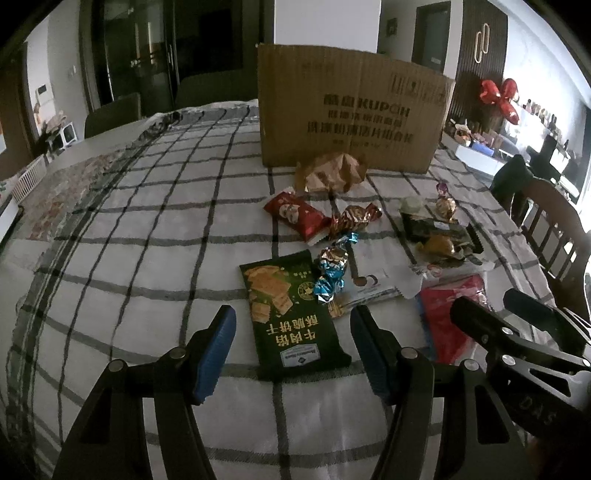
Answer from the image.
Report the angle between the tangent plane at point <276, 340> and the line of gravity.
86 deg

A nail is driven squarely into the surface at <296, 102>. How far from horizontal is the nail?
2 deg

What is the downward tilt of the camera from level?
46 deg

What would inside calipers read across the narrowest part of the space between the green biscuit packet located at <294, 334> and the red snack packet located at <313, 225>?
1.3 cm

